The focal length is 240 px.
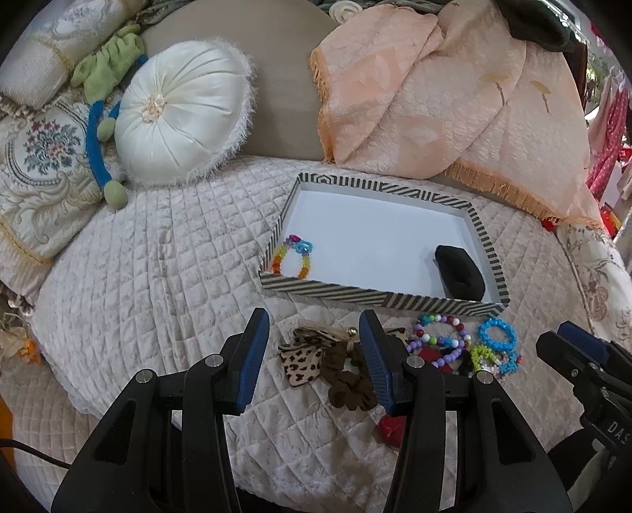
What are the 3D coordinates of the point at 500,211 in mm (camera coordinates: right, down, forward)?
(435, -110, 435)

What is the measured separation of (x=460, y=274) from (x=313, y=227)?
8.69 inches

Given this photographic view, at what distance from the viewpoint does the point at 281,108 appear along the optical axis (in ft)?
1.611

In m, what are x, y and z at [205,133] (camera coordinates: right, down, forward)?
(-0.209, -0.244, 0.400)

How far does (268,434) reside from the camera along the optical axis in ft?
0.599

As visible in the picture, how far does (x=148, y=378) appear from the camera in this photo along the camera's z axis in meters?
0.062

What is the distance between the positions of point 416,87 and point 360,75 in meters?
0.121

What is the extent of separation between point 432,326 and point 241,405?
0.859ft

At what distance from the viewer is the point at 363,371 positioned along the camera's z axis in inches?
8.59

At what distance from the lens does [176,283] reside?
0.292 m

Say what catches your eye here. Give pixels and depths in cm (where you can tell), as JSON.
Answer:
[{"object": "round white cushion", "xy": [177, 118], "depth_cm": 37.7}, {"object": "rainbow bead bracelet", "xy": [294, 257]}, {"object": "brown scrunchie", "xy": [348, 379], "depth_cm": 19.5}, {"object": "leopard bow", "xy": [300, 362], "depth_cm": 22.5}, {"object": "striped tray", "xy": [355, 293], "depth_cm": 26.3}, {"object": "green plush toy", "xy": [110, 75]}]

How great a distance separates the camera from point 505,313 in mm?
266

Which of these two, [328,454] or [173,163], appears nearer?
[328,454]

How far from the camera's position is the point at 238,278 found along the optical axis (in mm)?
305

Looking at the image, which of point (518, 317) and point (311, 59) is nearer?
point (518, 317)

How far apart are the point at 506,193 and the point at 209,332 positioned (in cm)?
65.6

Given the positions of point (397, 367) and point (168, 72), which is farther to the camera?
point (168, 72)

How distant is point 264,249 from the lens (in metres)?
0.341
